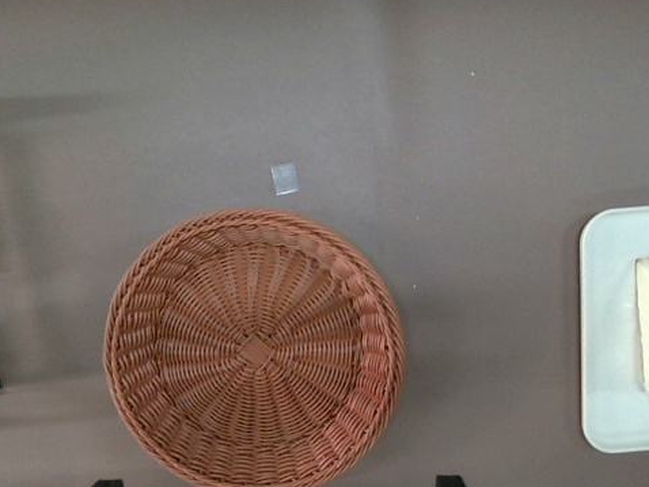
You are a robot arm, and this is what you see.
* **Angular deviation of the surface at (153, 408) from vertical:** 31 degrees
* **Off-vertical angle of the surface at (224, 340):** 90 degrees
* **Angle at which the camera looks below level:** 87 degrees
